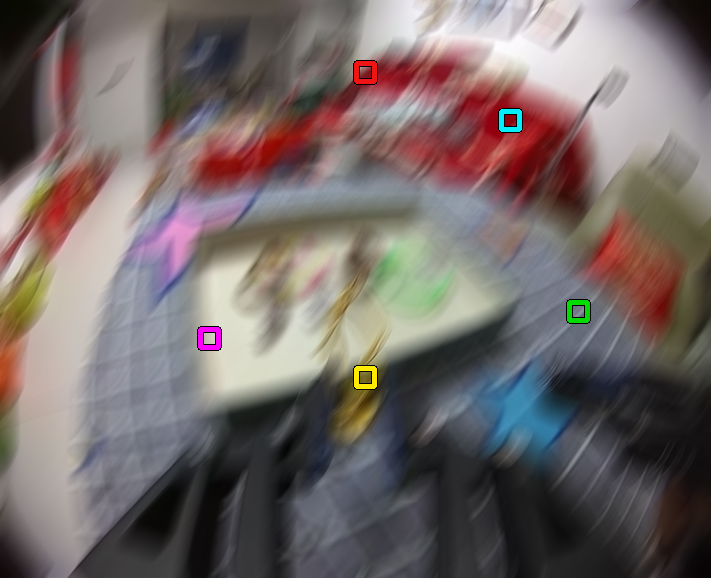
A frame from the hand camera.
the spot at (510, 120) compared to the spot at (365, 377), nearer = spot at (365, 377)
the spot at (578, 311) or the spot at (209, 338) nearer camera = spot at (209, 338)
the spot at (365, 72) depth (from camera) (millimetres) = 2158
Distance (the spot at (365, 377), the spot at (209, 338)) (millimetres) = 158
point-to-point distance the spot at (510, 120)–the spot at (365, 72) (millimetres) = 1850
